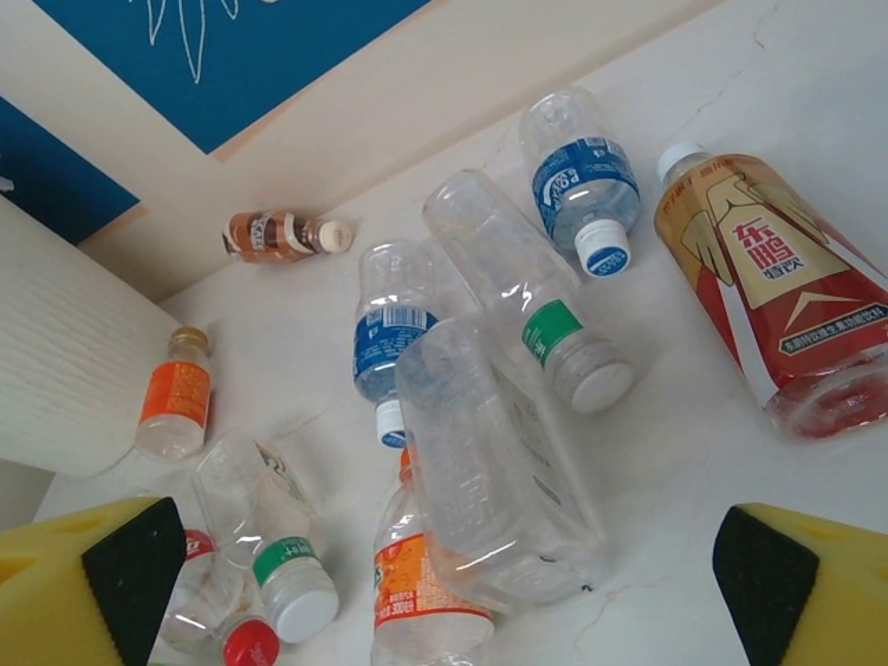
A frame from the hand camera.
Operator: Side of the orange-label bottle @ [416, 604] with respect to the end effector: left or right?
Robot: left
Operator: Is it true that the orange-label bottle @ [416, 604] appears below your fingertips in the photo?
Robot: yes
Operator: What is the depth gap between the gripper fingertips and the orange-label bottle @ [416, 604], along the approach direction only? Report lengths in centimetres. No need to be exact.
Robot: 10
